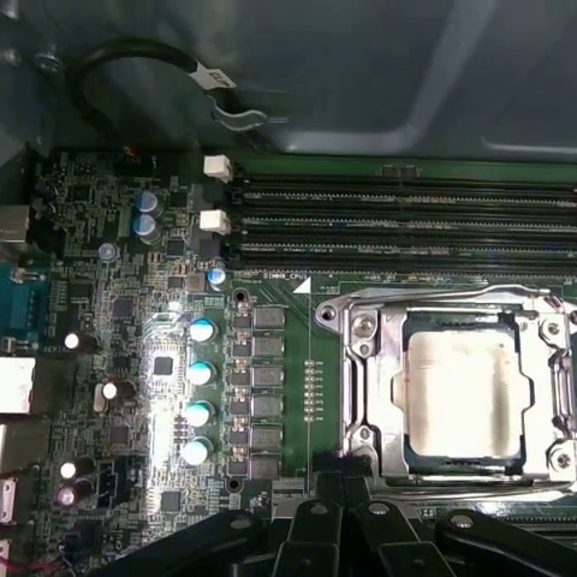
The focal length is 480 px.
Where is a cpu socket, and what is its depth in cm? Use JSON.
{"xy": [458, 387], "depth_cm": 16.7}
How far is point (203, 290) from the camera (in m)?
0.177
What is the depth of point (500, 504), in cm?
16.7
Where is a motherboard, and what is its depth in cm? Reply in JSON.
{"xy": [188, 303], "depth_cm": 17.7}
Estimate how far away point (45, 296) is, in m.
0.175
